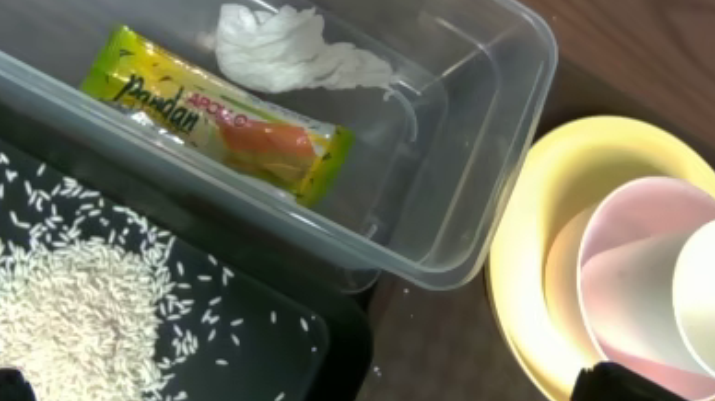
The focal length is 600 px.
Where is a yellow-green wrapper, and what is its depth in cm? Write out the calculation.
Position in the image: (266, 140)
Opposite edges: (102, 53), (337, 173)
Size in the image = sqrt((337 - 102)^2 + (173 - 53)^2) = 264 px
Real size: about 13.3 cm
Depth = focal length * real size / size in the image = 600 * 13.3 / 264 = 30.2 cm
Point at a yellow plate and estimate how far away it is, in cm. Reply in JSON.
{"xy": [597, 151], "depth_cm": 36.6}
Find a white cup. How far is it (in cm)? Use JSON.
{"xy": [691, 293], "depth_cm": 27.3}
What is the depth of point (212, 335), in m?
0.302
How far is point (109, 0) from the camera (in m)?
0.322
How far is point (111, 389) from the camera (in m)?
0.285
